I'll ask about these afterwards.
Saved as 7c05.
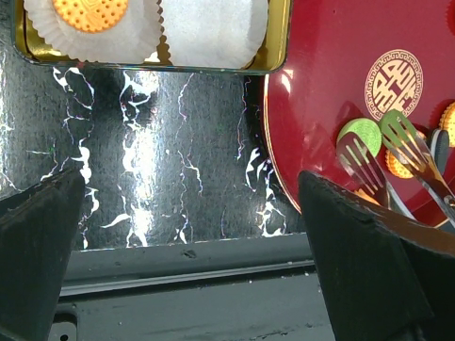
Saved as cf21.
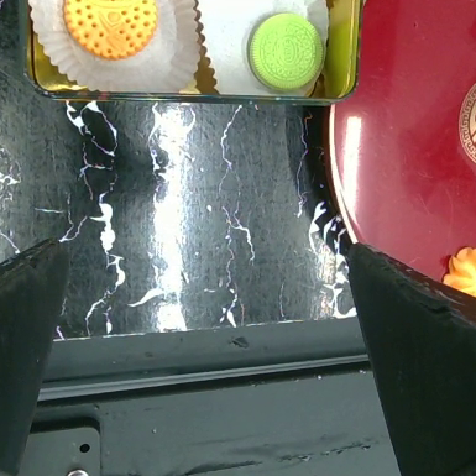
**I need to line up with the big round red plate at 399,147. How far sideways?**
127 mm right

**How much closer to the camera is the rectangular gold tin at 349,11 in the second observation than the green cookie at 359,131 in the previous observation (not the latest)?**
66 mm

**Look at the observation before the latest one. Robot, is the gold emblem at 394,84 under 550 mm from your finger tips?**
yes

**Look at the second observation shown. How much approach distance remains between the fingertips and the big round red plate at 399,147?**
roughly 156 mm

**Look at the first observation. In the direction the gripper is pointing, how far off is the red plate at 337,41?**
roughly 183 mm

